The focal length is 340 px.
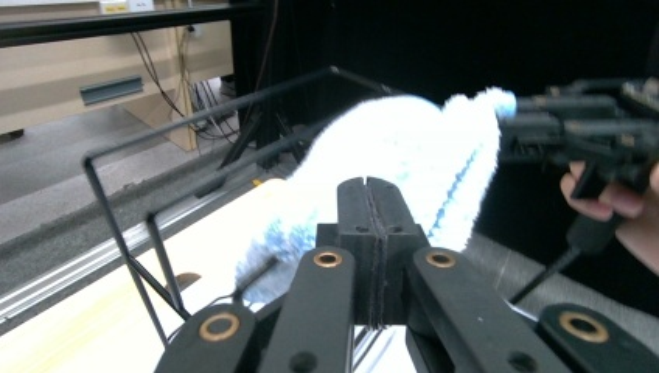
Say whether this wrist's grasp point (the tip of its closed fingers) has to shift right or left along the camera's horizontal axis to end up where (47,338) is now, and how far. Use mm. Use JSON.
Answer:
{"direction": "left", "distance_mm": 307}

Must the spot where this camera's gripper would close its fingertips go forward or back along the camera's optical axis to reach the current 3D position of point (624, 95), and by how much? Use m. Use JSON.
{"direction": "forward", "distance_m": 0.086}

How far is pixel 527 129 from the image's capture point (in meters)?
0.172

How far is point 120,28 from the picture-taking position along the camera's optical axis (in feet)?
2.823

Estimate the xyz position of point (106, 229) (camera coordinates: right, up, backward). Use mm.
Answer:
(-815, -155, -1222)

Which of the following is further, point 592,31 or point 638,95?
point 592,31

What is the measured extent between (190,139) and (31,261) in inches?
30.79

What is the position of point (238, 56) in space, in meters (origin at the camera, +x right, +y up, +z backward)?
(-0.388, 0.553, -1.429)

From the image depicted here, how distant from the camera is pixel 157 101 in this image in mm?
1602

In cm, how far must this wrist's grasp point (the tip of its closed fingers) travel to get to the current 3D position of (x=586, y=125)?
14.4

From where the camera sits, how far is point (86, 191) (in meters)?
1.344

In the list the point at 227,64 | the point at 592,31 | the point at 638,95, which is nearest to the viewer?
the point at 638,95

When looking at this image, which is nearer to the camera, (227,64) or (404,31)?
(404,31)

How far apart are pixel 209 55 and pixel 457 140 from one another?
1.567 meters

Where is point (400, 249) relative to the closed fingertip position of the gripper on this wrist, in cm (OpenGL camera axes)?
(0.5, -0.5, 4.6)

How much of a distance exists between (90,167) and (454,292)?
17.1cm

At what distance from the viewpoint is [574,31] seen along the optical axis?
0.857 m

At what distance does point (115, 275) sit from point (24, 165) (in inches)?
56.64

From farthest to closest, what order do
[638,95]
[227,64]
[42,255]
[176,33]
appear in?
[227,64], [176,33], [42,255], [638,95]

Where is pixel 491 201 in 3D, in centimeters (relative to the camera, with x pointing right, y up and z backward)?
(62.9, -5.6, -130.6)

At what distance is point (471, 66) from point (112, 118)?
1757 mm

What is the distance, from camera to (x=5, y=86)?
1.001 metres

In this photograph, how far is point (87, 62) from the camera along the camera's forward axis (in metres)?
1.138

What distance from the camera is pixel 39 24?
0.739 m

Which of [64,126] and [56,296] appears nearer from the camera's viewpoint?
[56,296]

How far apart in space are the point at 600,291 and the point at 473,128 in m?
1.471

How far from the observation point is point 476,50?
1.021 meters
